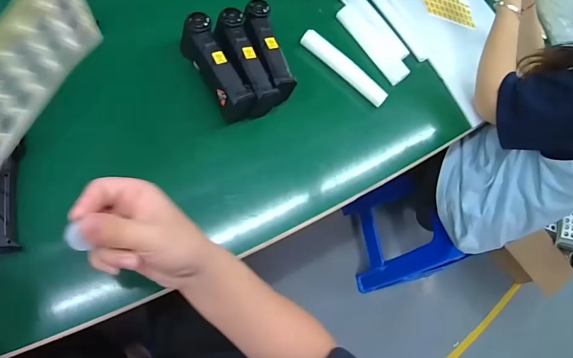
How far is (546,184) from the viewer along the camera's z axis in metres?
0.636

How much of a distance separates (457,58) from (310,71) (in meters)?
0.369

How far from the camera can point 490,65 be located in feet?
2.057

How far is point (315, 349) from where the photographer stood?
38.6 centimetres

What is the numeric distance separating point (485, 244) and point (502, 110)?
1.202 ft

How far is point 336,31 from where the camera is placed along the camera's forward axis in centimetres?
64.2

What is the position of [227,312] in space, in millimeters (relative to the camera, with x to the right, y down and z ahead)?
(-54, 128, 346)

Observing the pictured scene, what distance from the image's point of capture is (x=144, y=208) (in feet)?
0.988

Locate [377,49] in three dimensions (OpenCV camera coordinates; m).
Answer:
(0.168, -0.230, 0.643)

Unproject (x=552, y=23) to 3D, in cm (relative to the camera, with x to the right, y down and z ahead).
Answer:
(88.7, -48.6, 93.0)

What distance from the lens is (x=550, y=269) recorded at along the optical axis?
1.211 metres

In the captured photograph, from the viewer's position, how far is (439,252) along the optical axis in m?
0.962

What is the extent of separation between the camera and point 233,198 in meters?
0.680

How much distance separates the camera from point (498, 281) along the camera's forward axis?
1.546 meters

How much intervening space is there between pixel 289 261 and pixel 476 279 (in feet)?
2.910
